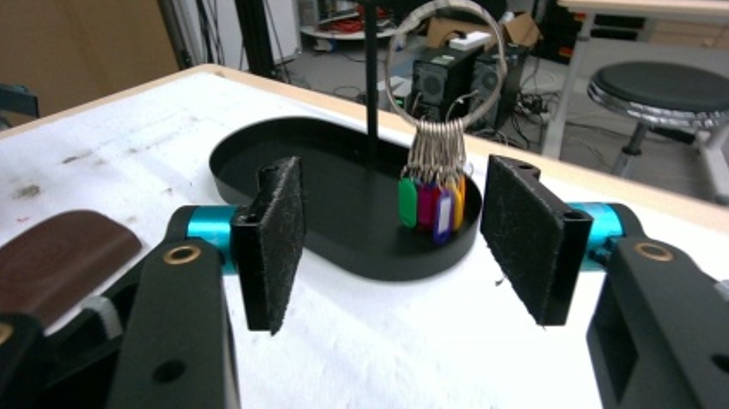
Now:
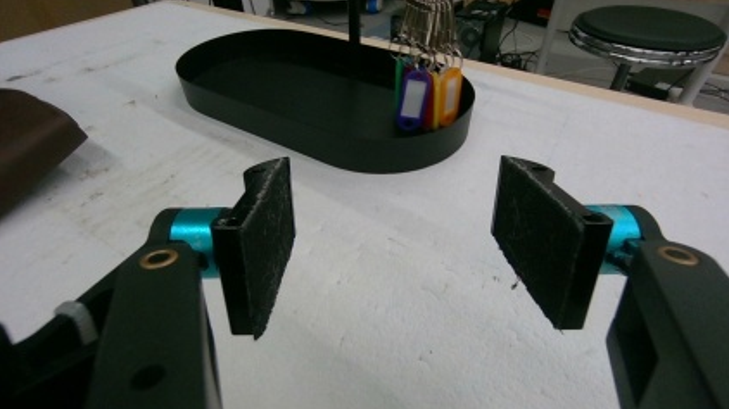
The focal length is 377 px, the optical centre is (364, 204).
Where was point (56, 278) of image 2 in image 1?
hidden
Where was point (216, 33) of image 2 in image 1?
[247, 114]
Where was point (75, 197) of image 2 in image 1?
hidden
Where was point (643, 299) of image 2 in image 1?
on the gripper
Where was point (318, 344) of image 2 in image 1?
out of view
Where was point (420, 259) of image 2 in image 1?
[423, 384]
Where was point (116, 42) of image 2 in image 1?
[157, 119]
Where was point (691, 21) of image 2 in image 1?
[712, 80]
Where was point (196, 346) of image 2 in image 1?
on the gripper
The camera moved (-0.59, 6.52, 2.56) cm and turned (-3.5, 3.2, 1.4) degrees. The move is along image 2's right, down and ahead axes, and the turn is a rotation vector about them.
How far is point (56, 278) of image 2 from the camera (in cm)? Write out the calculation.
In image 1: hidden, so can't triangulate
Depth by eye ≈ 20.8 cm
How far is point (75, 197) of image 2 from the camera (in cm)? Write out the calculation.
In image 1: hidden, so can't triangulate
Depth by eye ≈ 25.9 cm
